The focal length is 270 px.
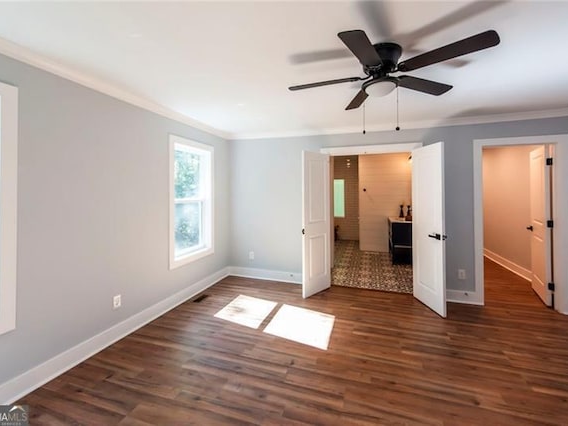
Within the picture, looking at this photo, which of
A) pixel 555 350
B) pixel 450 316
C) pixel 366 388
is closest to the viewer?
pixel 366 388

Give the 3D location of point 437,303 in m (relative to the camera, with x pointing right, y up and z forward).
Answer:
(1.82, -1.07, 3.21)

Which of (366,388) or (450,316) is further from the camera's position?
(450,316)

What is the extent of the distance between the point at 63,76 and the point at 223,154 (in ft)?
8.18

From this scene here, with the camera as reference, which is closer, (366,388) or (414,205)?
(366,388)

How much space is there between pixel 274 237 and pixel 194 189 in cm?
147

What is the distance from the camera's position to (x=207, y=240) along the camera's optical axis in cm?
426

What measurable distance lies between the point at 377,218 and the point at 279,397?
5497mm

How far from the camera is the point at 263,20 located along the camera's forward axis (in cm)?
158

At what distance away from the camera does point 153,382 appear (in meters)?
2.07

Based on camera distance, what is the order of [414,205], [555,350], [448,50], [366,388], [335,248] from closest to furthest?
[448,50] < [366,388] < [555,350] < [414,205] < [335,248]

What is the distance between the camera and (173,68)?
2190 mm

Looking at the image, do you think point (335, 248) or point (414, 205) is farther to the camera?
point (335, 248)

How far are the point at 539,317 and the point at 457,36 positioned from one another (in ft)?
10.6

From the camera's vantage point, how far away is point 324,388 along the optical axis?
1.98 metres

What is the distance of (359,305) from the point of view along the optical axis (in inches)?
137

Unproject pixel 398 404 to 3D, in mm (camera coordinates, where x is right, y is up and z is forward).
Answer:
(770, -1286, 1823)

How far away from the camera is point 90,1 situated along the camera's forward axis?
1438 millimetres

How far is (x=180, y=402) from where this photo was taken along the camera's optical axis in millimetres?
1867

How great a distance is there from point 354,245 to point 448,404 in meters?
6.05

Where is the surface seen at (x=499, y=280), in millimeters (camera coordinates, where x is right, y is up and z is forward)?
(3556, -1112, 4461)

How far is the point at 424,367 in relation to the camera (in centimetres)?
221

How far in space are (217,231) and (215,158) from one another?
1.17 meters
